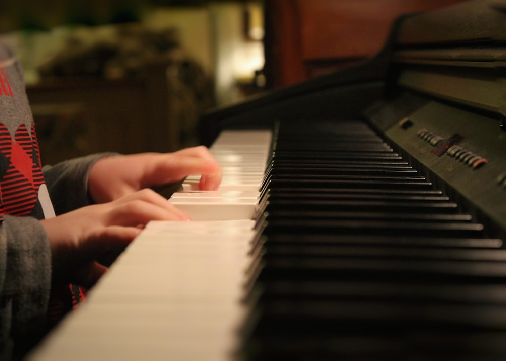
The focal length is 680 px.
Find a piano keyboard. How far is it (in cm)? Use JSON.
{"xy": [175, 274], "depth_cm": 86.9}
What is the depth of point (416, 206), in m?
1.028
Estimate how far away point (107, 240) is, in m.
1.000
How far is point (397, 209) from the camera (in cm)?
102.4
